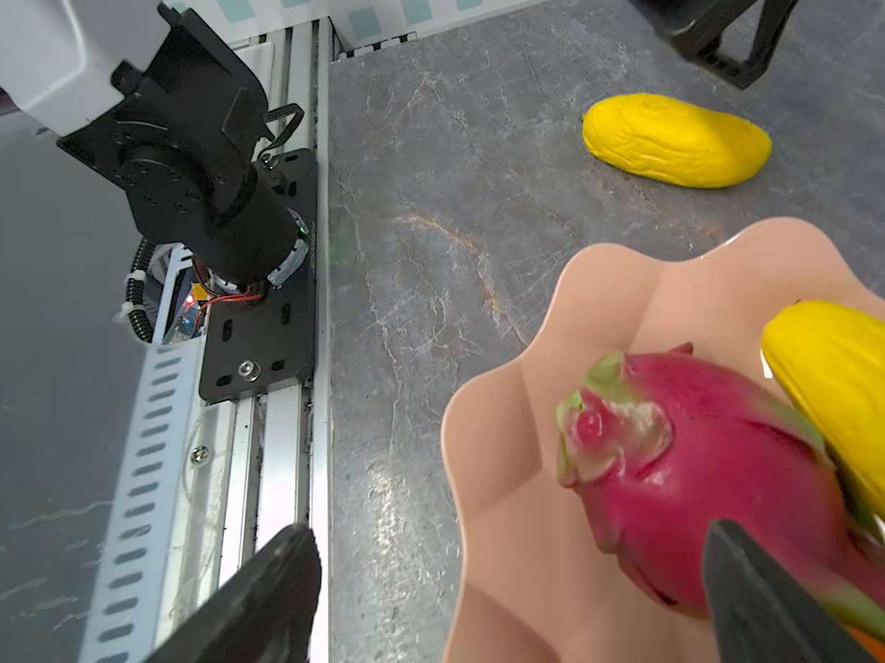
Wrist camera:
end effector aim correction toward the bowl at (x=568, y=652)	Right: 2.5 cm; down: 12.5 cm
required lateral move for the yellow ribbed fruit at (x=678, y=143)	Right
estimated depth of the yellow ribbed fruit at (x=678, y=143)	31.0 cm
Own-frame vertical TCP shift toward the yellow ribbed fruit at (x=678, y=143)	Up
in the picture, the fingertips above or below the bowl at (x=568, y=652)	Above
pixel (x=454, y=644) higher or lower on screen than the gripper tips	Lower
